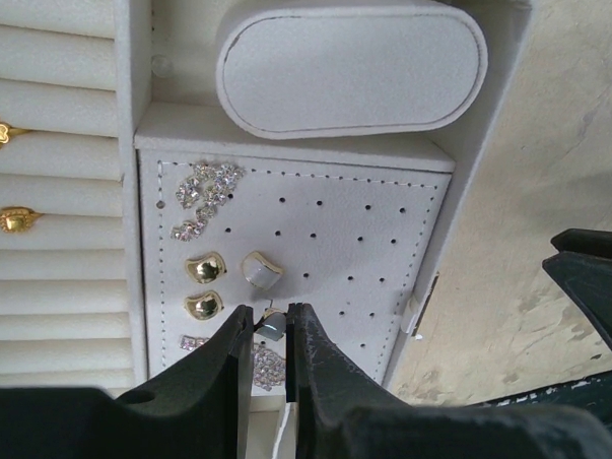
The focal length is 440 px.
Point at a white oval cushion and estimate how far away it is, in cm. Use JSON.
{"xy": [352, 63], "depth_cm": 10.9}
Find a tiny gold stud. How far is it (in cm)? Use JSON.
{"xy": [206, 268], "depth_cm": 14.5}
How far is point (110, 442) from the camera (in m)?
0.037
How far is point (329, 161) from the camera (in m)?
0.131
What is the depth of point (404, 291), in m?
0.162
